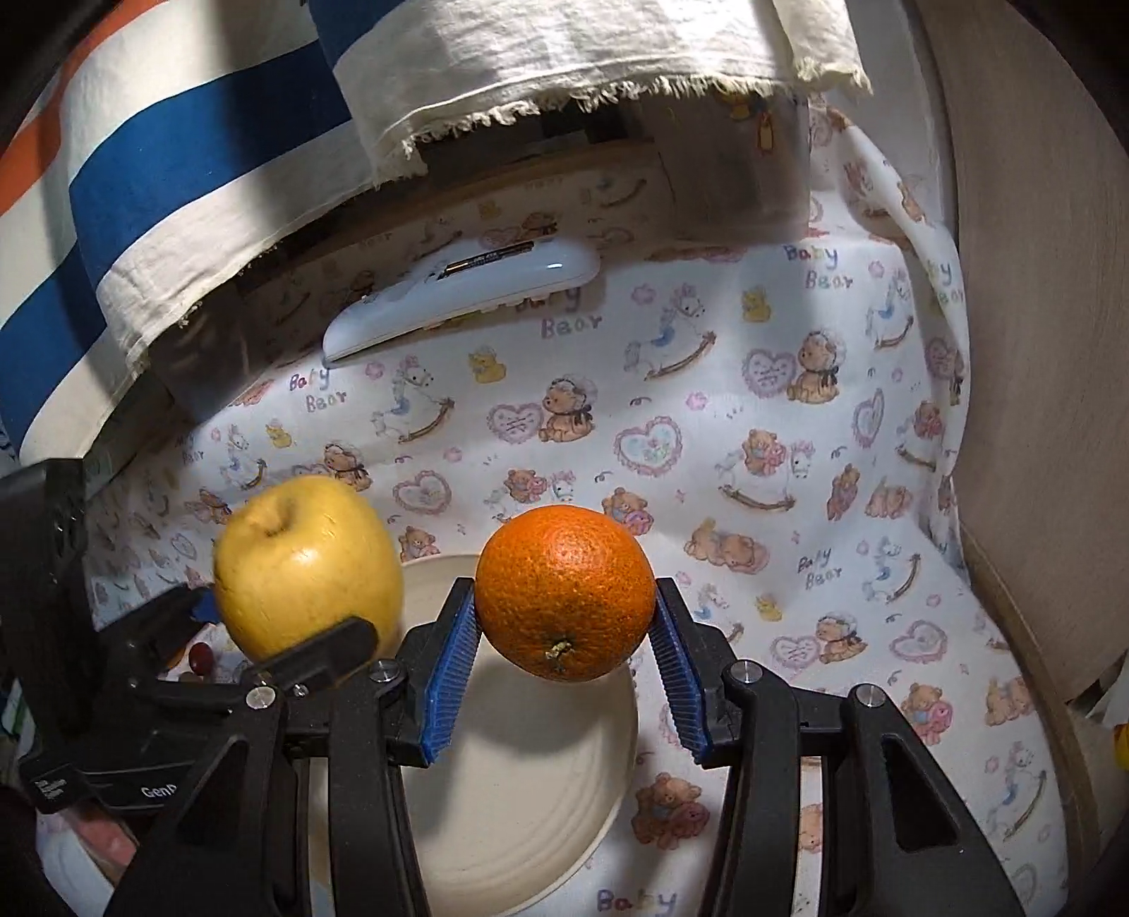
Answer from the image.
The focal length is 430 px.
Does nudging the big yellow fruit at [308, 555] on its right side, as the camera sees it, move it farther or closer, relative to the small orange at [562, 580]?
farther
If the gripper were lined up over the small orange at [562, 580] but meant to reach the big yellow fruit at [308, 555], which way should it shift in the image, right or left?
left
